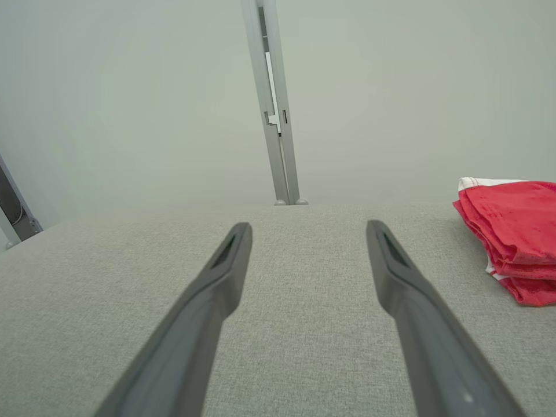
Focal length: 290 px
what's the gap in depth from the surface at (246, 94) to the surface at (66, 186)
Tell me briefly. By about 300 millimetres.
what's the gap in depth from the surface at (350, 376) to the surface at (154, 66)
Tell me briefly. By about 583 millimetres.
farther from camera: the surface at (471, 204) than the surface at (285, 70)? no
